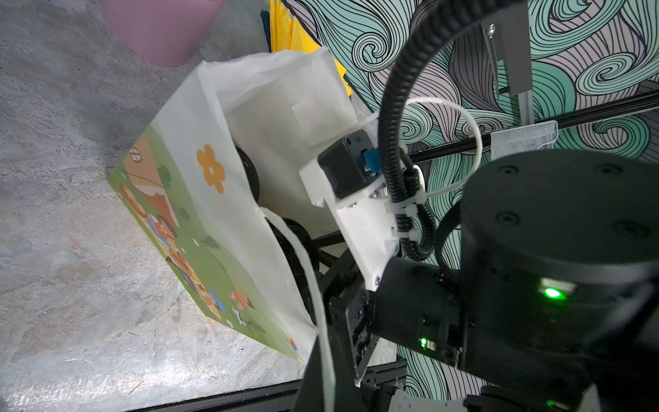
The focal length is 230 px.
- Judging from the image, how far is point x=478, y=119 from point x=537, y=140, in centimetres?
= 17.5
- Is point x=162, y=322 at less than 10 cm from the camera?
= No
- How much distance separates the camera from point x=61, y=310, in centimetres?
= 24.0
